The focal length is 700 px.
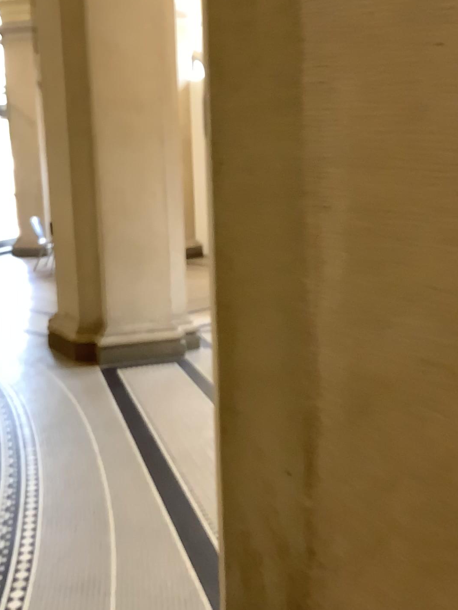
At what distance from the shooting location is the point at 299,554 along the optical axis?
125 cm

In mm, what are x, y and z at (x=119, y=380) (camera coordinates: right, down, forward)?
(-775, 531, 4929)

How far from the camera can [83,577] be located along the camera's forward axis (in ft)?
8.52

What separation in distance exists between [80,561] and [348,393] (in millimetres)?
2064

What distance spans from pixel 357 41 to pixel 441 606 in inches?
30.9

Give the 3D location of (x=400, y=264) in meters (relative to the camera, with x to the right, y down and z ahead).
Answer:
(0.23, -0.05, 0.93)

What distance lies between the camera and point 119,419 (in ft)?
13.8

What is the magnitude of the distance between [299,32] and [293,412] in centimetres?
63

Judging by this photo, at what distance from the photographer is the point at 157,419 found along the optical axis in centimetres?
420

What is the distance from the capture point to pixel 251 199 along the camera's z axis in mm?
1159

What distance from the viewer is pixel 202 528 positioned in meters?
2.91

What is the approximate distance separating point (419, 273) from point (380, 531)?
37 centimetres

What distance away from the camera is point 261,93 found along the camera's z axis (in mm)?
1114

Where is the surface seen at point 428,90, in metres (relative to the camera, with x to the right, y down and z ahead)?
(0.25, -0.27, 0.88)

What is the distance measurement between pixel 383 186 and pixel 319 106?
136mm

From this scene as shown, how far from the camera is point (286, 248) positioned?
3.79 feet

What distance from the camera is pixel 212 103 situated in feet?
3.97

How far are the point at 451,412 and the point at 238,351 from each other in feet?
1.30
